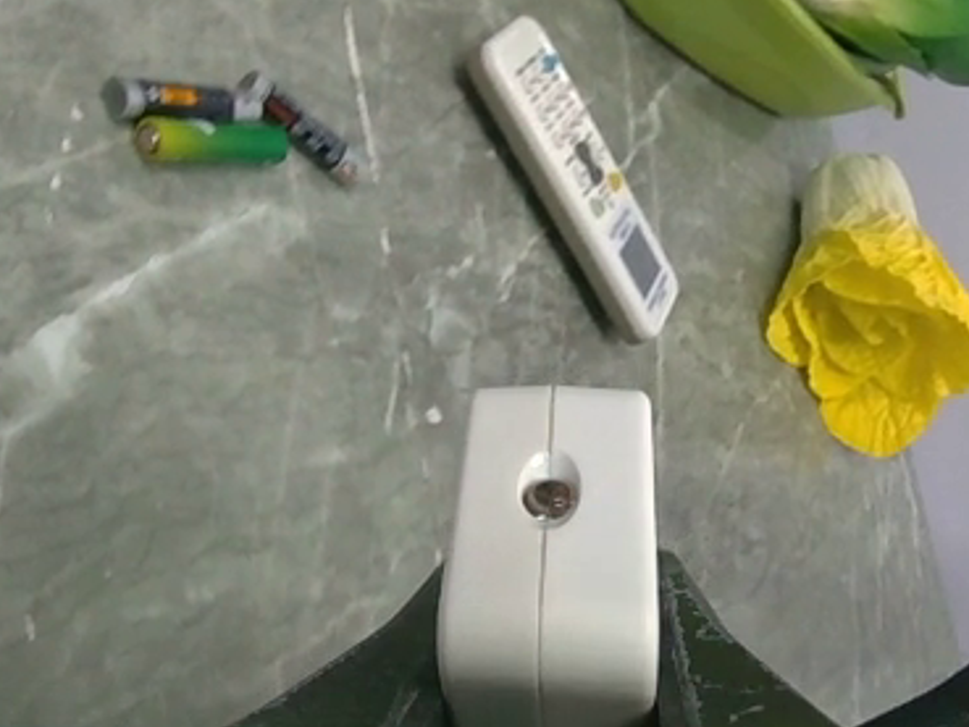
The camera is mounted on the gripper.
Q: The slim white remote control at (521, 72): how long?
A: 12.8 cm.
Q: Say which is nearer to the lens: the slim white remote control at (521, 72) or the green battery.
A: The green battery.
